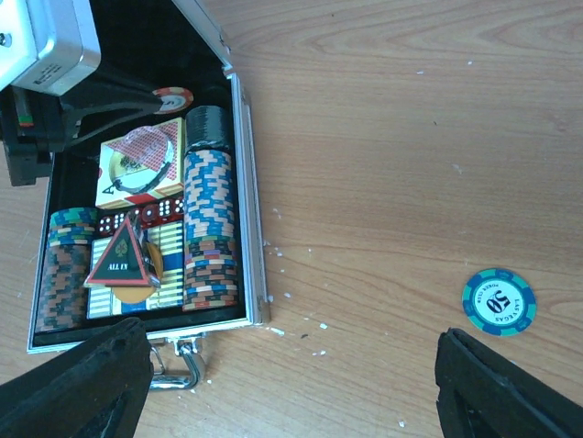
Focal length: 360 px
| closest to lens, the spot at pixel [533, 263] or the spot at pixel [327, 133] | The spot at pixel [533, 263]. |
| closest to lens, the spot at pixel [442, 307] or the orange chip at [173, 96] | The spot at pixel [442, 307]. |
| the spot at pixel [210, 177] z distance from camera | 0.267 m. |
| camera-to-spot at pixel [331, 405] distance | 0.236 m. |
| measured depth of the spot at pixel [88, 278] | 0.279 m. |
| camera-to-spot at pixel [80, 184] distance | 0.355 m. |
